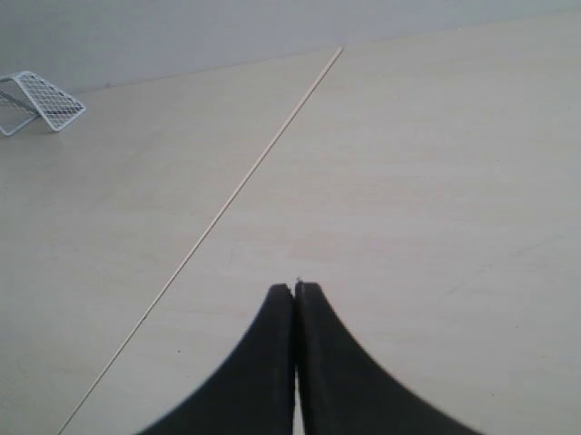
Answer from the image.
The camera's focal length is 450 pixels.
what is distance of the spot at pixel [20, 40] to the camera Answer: 90 centimeters
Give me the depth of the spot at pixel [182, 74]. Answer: 86 centimeters
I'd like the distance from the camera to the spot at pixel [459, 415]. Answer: 24 centimeters
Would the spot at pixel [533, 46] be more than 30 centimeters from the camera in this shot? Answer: yes
